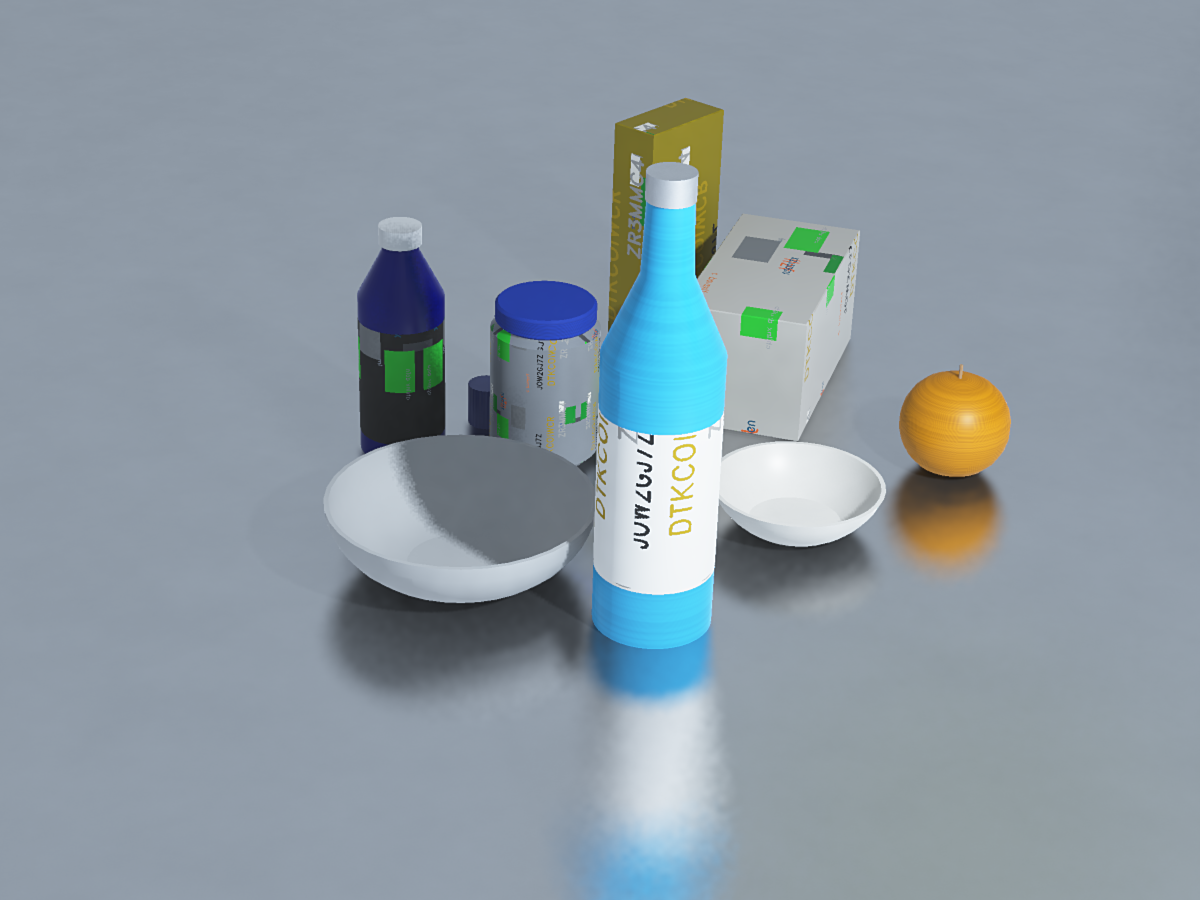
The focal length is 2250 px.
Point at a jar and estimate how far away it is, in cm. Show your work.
Position in the image: (546, 368)
Opposite edges: (544, 448), (546, 281)
Size in the image = √((546 − 544)² + (448 − 281)²) = 167 px
Physical size ≈ 11.8 cm
Distance from the camera = focal length × physical size / size in the image = 2250 × 11.8 / 167 = 159.0 cm
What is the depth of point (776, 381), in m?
1.63
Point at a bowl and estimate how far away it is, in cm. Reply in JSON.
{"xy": [460, 516], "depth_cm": 151.9}
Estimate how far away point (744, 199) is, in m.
2.06
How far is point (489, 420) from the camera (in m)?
1.65
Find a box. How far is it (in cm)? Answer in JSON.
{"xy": [780, 318], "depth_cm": 160.8}
